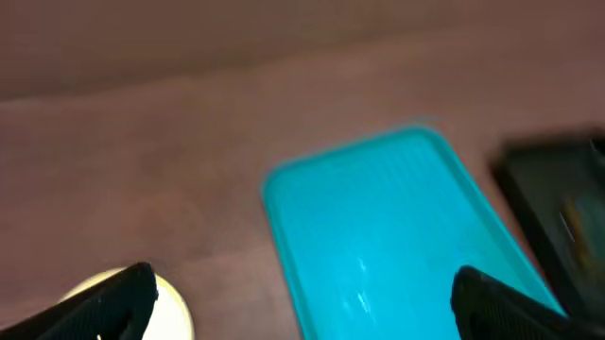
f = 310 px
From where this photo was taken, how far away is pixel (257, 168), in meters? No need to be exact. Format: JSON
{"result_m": 0.49}
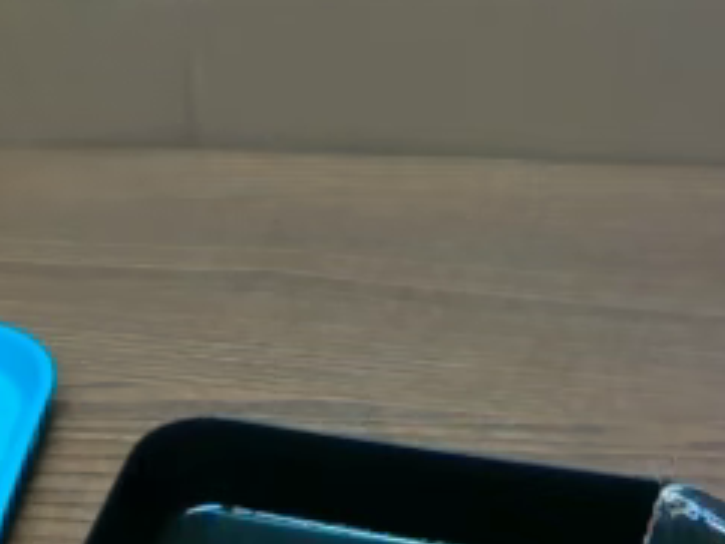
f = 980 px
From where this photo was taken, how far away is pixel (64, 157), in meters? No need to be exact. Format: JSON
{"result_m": 0.64}
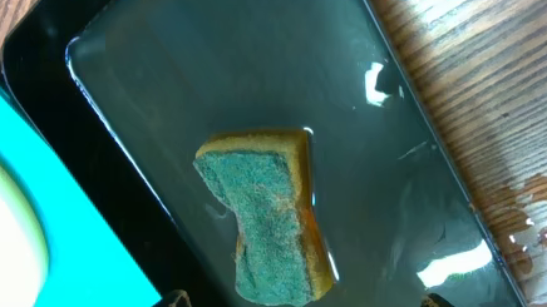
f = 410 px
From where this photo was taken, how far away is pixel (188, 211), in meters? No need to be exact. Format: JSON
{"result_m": 0.26}
